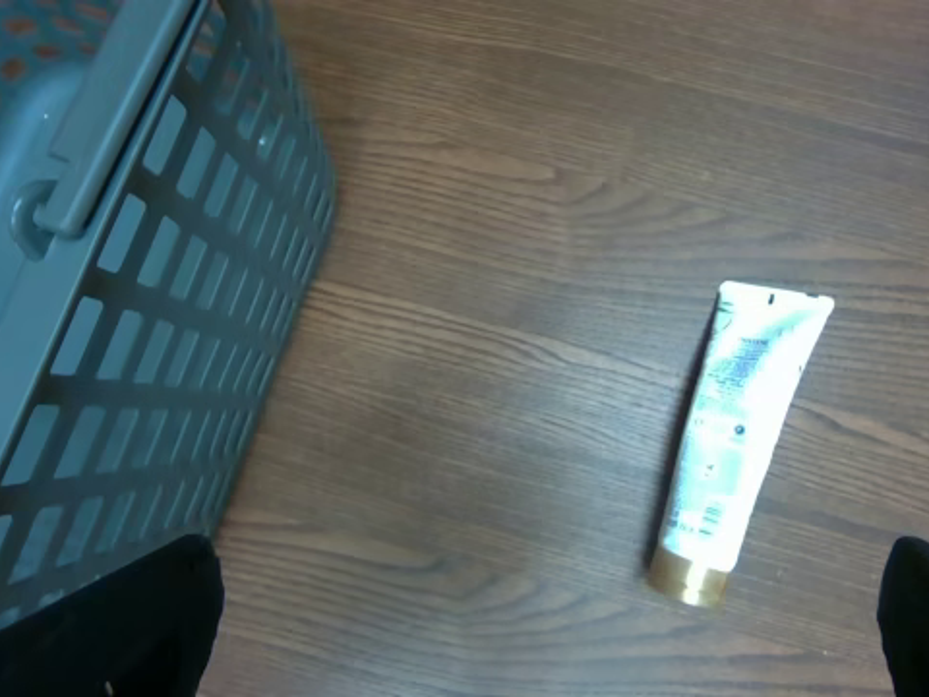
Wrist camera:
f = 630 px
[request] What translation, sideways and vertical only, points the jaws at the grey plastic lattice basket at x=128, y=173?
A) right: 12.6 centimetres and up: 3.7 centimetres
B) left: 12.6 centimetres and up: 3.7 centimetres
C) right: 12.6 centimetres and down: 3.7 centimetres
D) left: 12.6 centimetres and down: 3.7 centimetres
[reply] B
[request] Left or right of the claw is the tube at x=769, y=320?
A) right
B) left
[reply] A
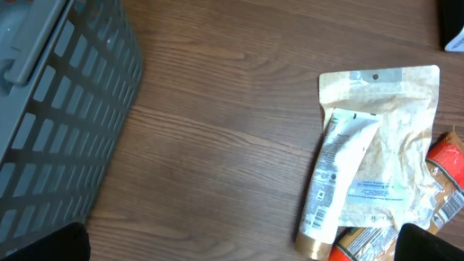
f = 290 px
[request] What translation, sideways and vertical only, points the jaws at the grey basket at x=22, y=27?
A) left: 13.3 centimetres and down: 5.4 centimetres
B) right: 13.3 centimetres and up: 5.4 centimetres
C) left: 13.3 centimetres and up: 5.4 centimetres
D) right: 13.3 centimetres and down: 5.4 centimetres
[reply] C
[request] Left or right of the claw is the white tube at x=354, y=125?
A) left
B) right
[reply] B
